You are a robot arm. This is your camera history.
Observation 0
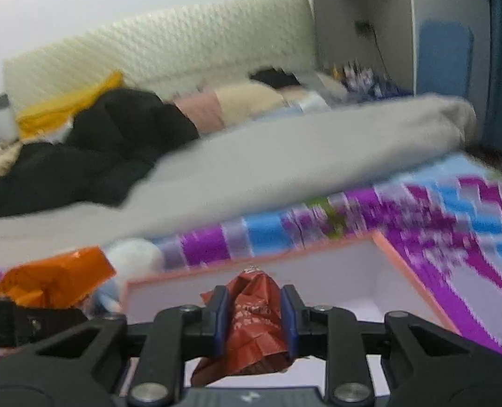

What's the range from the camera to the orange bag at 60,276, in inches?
6.6in
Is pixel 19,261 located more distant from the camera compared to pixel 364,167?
Nope
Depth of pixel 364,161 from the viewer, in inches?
29.9in
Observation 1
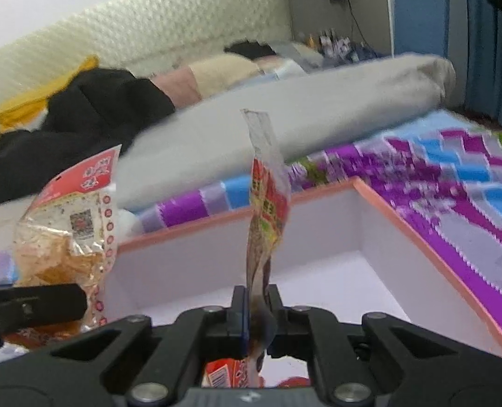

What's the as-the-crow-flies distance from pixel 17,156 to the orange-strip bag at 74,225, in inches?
27.8in
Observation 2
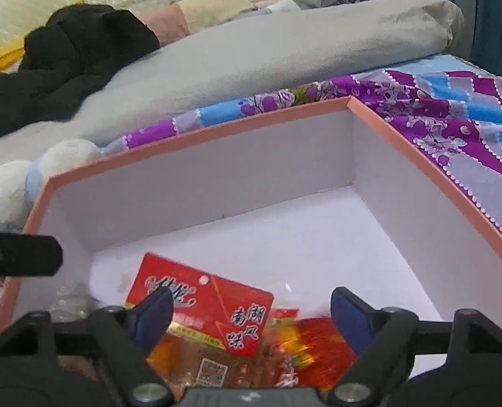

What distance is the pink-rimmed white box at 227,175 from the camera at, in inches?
14.6in
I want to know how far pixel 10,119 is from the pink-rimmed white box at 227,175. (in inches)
23.2in
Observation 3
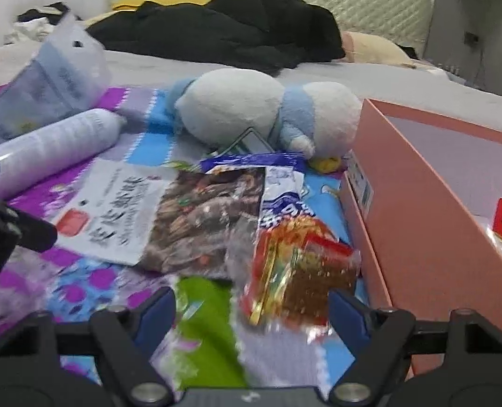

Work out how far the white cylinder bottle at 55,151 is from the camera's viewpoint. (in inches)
13.7in
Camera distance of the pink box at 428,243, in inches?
6.9in
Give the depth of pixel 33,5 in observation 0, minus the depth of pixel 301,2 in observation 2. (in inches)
16.6in
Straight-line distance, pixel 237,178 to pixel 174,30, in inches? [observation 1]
57.9in
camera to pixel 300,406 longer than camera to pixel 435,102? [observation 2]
Nope
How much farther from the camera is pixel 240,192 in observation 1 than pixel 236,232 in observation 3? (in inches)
12.0in
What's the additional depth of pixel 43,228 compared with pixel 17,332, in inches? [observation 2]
8.7in
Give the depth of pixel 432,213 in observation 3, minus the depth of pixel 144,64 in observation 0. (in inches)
-60.7in
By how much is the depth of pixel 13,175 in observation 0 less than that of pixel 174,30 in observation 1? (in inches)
37.3in
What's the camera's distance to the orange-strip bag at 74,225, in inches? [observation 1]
7.6in
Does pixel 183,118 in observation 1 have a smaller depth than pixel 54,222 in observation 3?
Nope
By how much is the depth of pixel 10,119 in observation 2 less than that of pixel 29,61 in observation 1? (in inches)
34.5in
